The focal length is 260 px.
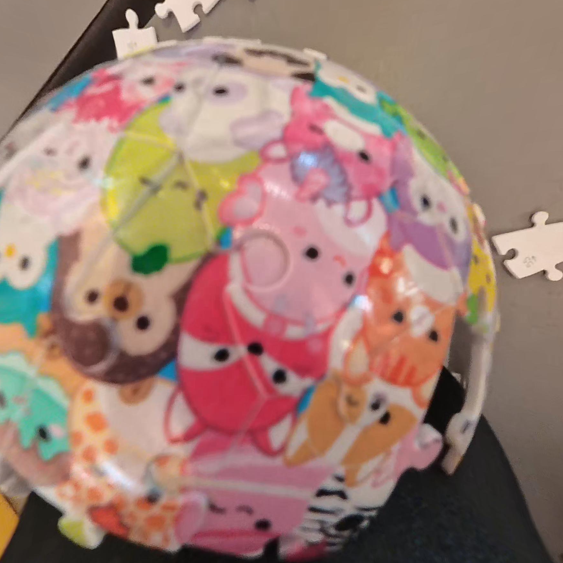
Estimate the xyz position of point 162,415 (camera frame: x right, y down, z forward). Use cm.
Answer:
(-1.2, 1.4, 2.7)

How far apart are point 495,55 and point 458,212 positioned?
0.131 m

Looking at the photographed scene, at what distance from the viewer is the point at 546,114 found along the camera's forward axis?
11.4 cm

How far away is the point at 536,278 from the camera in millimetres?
130

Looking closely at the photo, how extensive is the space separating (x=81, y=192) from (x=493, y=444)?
0.285 feet

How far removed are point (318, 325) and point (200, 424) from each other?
1.7 cm

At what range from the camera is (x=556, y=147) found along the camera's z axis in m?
0.116

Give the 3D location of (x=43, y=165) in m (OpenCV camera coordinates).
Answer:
(-0.028, -0.014, 0.031)

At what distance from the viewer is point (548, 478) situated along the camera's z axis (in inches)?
6.04

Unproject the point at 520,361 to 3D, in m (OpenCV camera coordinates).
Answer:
(0.130, 0.044, 0.141)

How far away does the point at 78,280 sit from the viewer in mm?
27

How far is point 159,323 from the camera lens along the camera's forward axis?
2.6 centimetres

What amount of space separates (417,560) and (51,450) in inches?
2.04

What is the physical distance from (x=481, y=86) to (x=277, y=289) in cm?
15.4

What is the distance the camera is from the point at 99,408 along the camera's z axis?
0.027 meters

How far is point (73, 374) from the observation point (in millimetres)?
27

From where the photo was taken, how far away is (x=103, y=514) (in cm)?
2.9

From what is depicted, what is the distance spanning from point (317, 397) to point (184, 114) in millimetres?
36
